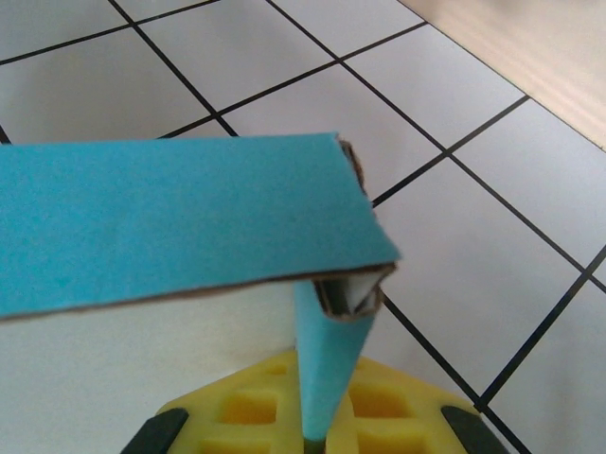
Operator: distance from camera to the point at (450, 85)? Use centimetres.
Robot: 26.1 centimetres.
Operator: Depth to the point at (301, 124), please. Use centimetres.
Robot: 22.4 centimetres.
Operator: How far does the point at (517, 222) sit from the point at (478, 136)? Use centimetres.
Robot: 6.4 centimetres.
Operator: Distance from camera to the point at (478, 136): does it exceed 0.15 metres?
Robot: Yes.
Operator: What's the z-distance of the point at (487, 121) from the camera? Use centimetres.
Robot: 24.7 centimetres.
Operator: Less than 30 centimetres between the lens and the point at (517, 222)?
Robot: Yes.
